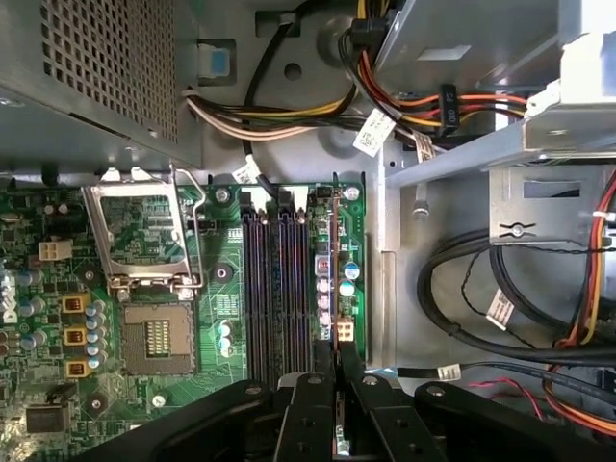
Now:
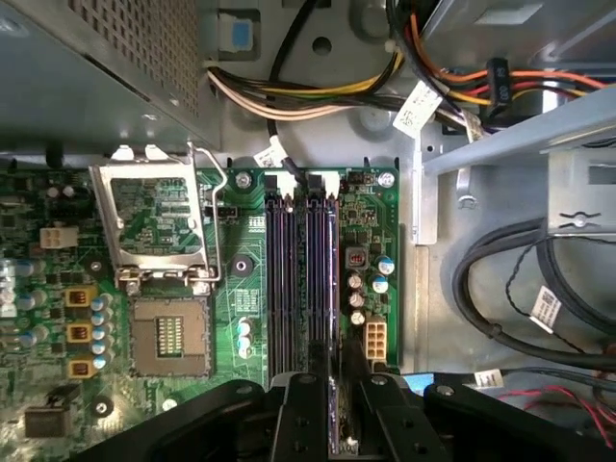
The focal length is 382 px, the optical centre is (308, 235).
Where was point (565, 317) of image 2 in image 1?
[517, 315]
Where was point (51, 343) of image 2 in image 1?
[49, 346]
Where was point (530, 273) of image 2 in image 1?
[483, 277]
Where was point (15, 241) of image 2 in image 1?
[15, 253]
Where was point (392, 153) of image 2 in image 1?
[358, 168]
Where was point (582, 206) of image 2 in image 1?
[519, 217]
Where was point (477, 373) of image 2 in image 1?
[440, 368]
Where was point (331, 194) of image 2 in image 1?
[300, 208]
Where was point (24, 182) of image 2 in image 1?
[23, 200]
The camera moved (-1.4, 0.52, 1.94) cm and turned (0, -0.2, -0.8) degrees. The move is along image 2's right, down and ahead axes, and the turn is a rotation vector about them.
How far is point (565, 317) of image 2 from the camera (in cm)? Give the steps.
Match in image 1: (517, 315)
Lens distortion: small
With the camera's turn undone = (517, 315) rotated by (0, 0.2, 0.8) degrees = (518, 318)
Parallax in x = 518 − 565 = -47 px
Pixels from centre = 518 − 308 = 210 px
Depth = (focal length × move right − pixels from centre × move ahead) ÷ parallax = (382 × (-1.4) − 210 × 1.94) ÷ (-47) = (-534.8 − 407.4) ÷ (-47) = -942.2 ÷ (-47) = 20.0 cm
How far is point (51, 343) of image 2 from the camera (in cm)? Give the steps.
Match in image 1: (49, 346)
Lens distortion: small
With the camera's turn undone = (49, 346) rotated by (0, 0.2, 0.8) degrees = (49, 342)
Parallax in x = 49 − 51 = -2 px, too small to triangulate
Depth by eye ≈ 19.6 cm
